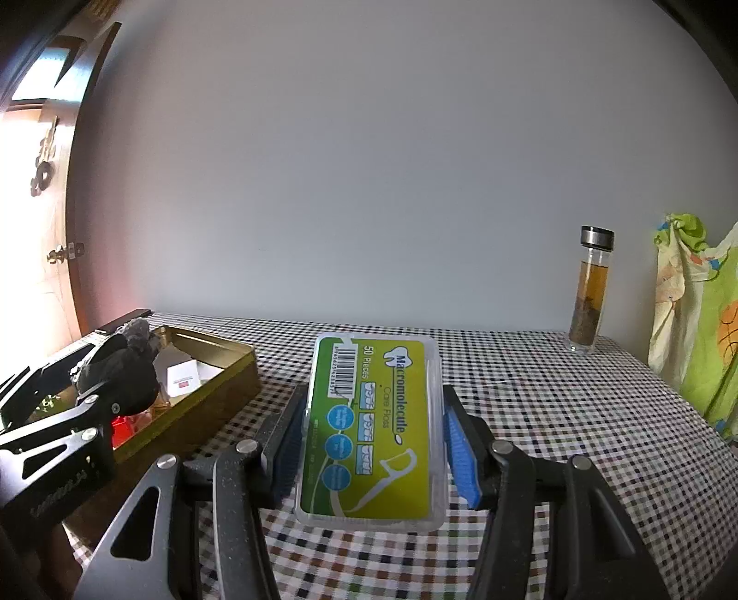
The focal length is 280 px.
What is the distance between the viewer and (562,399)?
0.28 metres

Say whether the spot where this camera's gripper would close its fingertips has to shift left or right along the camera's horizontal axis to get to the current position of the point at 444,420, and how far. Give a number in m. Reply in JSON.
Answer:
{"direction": "right", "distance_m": 0.026}

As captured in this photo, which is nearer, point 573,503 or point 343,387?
point 573,503

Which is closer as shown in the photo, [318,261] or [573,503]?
[573,503]

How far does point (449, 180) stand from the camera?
42.8 cm

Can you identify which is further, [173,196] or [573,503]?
[173,196]

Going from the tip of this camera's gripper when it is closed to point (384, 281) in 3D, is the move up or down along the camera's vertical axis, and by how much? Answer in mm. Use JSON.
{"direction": "up", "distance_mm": 100}

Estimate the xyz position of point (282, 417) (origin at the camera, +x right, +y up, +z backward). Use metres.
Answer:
(-0.031, -0.034, -0.089)

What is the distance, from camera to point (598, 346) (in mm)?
414

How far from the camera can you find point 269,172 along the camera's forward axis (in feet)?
1.51

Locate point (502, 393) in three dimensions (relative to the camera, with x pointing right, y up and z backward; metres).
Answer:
(0.153, -0.089, -0.299)

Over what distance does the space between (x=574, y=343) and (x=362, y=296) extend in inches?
15.53

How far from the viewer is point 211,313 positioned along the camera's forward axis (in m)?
0.57

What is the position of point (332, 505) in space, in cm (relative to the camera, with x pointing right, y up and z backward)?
(-1.3, -6.0, -7.6)

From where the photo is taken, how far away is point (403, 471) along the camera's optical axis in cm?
8.3

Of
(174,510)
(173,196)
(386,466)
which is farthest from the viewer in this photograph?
(173,196)

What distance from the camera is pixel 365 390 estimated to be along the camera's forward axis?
101 millimetres

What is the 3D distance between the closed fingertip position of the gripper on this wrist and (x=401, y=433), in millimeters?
39

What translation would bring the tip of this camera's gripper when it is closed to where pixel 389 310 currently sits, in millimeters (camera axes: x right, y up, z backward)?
(31, 49, -384)

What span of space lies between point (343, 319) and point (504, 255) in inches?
12.52

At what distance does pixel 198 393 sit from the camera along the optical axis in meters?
0.20

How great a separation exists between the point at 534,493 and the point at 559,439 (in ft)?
0.75

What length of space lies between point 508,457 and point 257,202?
21.91 inches

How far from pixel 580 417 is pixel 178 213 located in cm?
81.6

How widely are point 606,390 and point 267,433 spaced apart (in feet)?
1.34

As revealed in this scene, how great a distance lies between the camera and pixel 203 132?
44.4cm

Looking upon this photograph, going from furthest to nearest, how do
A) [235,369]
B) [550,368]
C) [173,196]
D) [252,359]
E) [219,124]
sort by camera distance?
[173,196]
[219,124]
[550,368]
[252,359]
[235,369]
